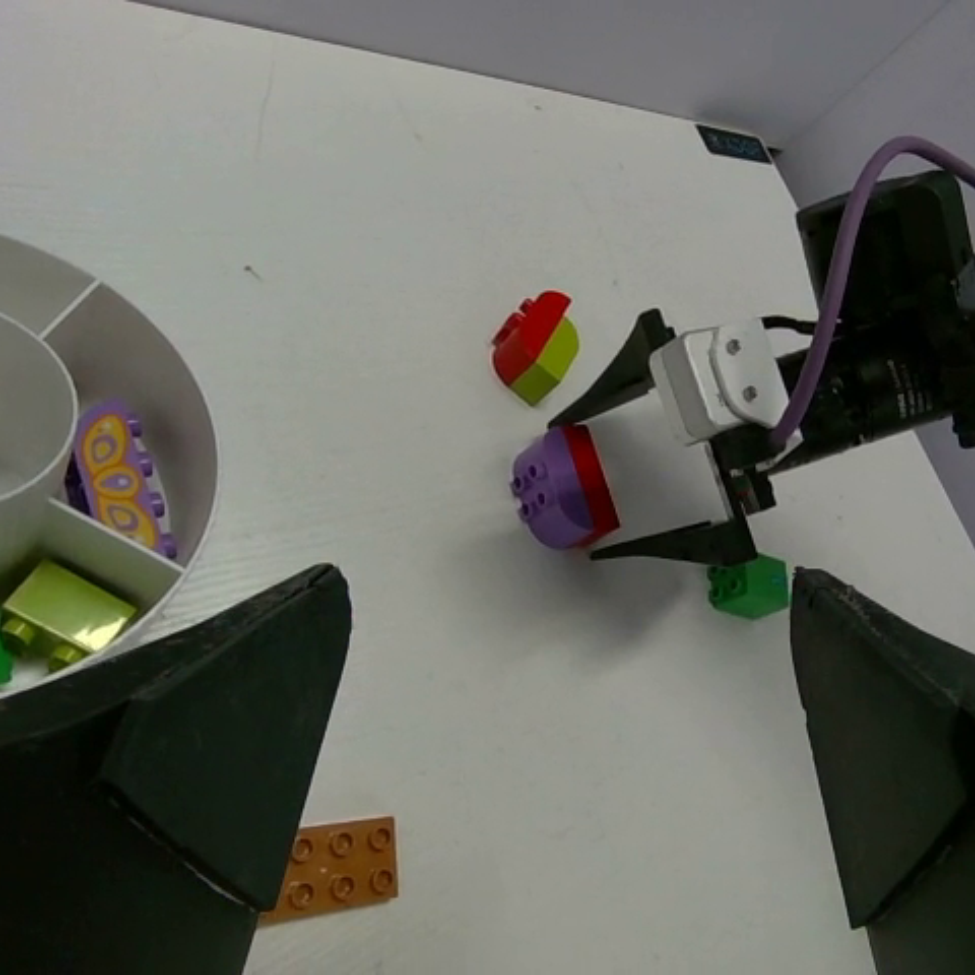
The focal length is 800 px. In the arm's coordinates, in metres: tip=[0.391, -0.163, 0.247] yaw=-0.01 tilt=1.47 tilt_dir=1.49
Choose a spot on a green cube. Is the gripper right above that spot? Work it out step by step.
Green cube: pixel (752, 590)
Going straight down, the gripper lands at: (228, 789)
Offset right in the image ≈ 0.269 m
Offset up in the image ≈ 0.148 m
Image right, in the arm's axes = (cos(yaw), sin(yaw)) = (cos(-0.01), sin(-0.01)) = (1.000, -0.010)
Image up, in the arm's axes = (-sin(yaw), cos(yaw)) = (0.010, 1.000)
Move = offset right × image right + offset up × image up = 0.269 × (1.000, -0.010) + 0.148 × (0.010, 1.000) = (0.270, 0.145) m
Target = tip + move = (0.391, -0.163) + (0.270, 0.145) = (0.661, -0.018) m
Distance to move = √(0.270² + 0.145²) = 0.306 m
Lined up (within 0.02 m)? 0.306 ≥ 0.02, so no
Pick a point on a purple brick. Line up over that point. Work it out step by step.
Purple brick: pixel (543, 482)
Going straight down, the gripper lands at: (228, 789)
Offset right in the image ≈ 0.118 m
Offset up in the image ≈ 0.173 m
Image right, in the arm's axes = (cos(yaw), sin(yaw)) = (cos(-0.01), sin(-0.01)) = (1.000, -0.010)
Image up, in the arm's axes = (-sin(yaw), cos(yaw)) = (0.010, 1.000)
Move = offset right × image right + offset up × image up = 0.118 × (1.000, -0.010) + 0.173 × (0.010, 1.000) = (0.120, 0.172) m
Target = tip + move = (0.391, -0.163) + (0.120, 0.172) = (0.511, 0.009) m
Distance to move = √(0.120² + 0.172²) = 0.210 m
Already lined up (within 0.02 m)? 0.210 ≥ 0.02, so no
